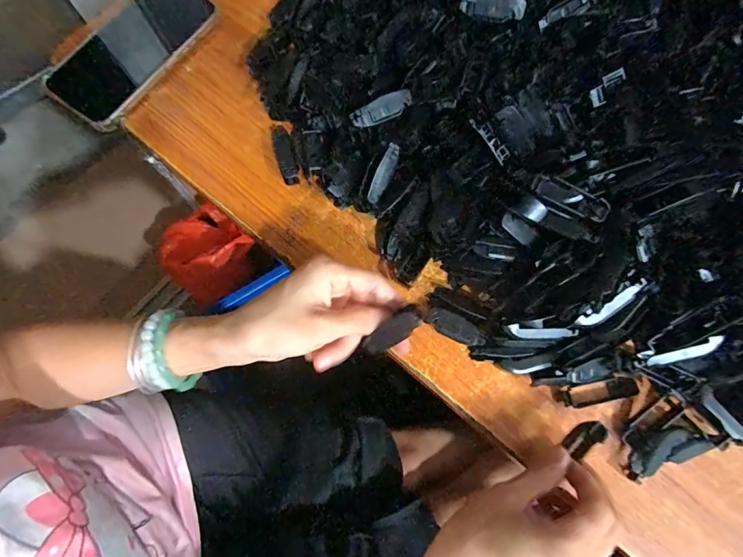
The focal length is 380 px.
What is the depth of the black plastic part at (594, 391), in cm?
30.1
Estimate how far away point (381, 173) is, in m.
0.301
